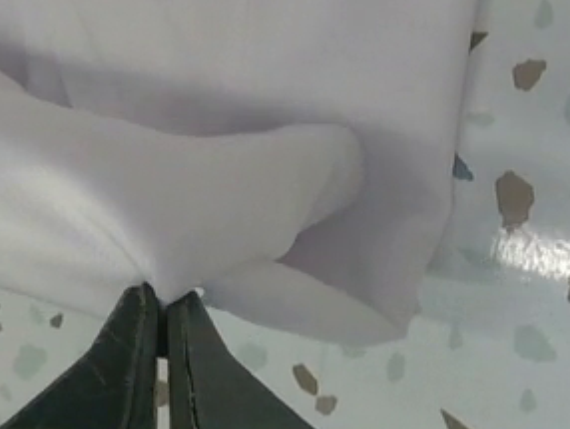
Looking through the camera, the surface at (335, 86) is about two hundred eighty-eight millimetres away.
Along the camera's viewing axis, the surface at (256, 116) is three hundred three millimetres out.
From where the picture was taken, the surface at (429, 278) is about two hundred ninety-one millimetres away.
